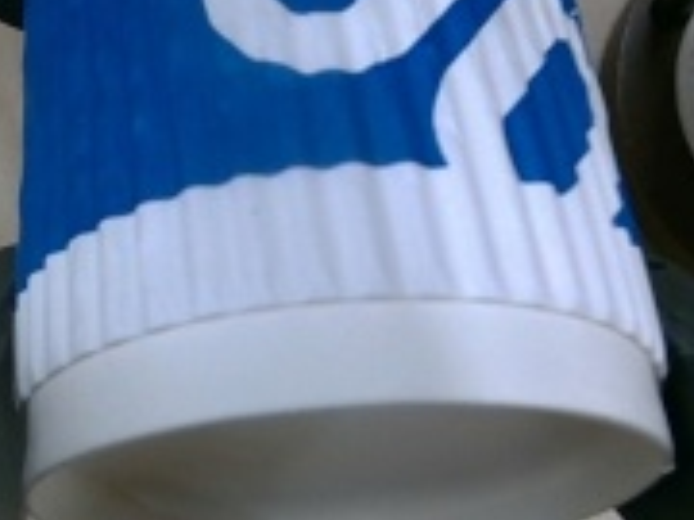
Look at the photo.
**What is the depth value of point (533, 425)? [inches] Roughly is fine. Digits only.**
3

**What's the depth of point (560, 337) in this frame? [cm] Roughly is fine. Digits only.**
6

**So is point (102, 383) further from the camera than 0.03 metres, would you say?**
Yes

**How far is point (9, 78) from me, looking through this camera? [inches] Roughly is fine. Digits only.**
8

